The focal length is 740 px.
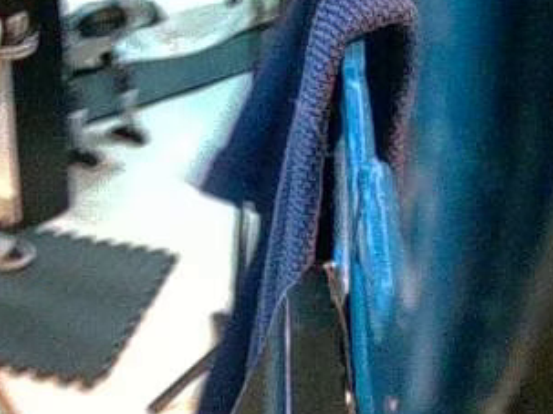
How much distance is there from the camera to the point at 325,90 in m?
0.12

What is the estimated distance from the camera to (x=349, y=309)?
0.08m

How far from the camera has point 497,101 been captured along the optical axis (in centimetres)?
5.8

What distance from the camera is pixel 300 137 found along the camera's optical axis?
11.8 centimetres

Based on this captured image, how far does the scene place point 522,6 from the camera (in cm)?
5.6

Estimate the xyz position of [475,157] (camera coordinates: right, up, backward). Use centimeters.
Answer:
(1.6, 0.4, -6.0)

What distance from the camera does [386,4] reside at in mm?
118

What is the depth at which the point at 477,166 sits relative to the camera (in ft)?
0.20

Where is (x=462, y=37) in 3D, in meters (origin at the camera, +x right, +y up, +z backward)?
(0.015, 0.013, -0.058)

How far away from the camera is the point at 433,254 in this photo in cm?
6.3

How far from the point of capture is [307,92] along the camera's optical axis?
11.9cm
